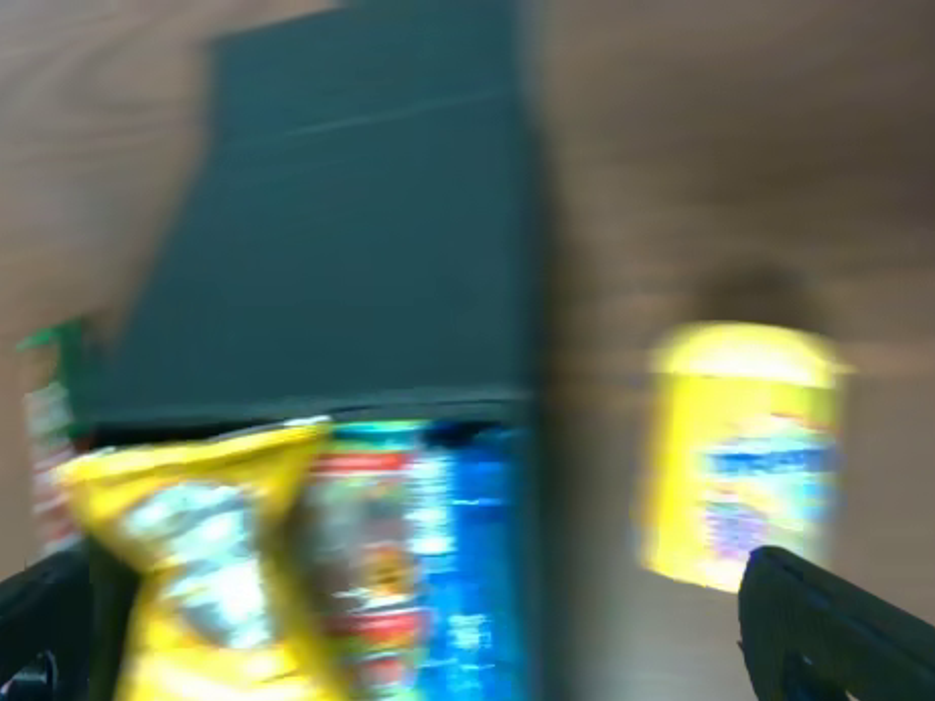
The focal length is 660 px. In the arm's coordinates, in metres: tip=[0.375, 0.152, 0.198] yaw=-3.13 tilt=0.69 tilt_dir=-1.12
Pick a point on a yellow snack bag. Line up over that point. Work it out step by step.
Yellow snack bag: at (185, 503)
Going straight down, the gripper lands at: (568, 527)
Offset right in the picture ≈ -0.145 m
Offset up in the picture ≈ 0.009 m
Picture right, in the arm's axes = (cos(yaw), sin(yaw)) = (cos(-3.13), sin(-3.13)) = (-1.000, -0.012)
Picture up, in the arm's axes = (-sin(yaw), cos(yaw)) = (0.012, -1.000)
Move = offset right * picture right + offset up * picture up = -0.145 * (-1.000, -0.012) + 0.009 * (0.012, -1.000) = (0.145, -0.007) m
Target = tip + move = (0.375, 0.152) + (0.145, -0.007) = (0.520, 0.145) m
Length of the move = sqrt(0.145^2 + (-0.007)^2) = 0.145 m
Lined up already (within 0.02 m)? 0.145 >= 0.02, so no
